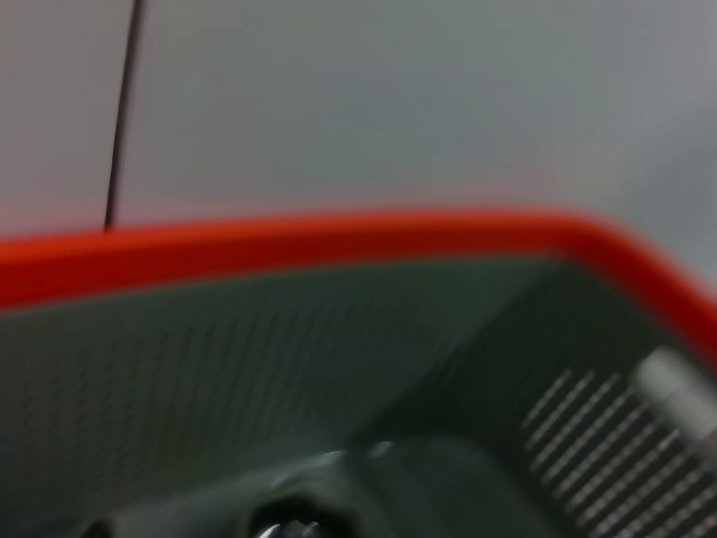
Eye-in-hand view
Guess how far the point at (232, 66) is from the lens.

~21.3 cm

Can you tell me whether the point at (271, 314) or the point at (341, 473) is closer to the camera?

the point at (271, 314)

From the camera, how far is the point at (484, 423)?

~42.5 cm

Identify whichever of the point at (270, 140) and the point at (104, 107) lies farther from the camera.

the point at (270, 140)

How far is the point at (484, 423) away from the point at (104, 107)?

~30.6 cm

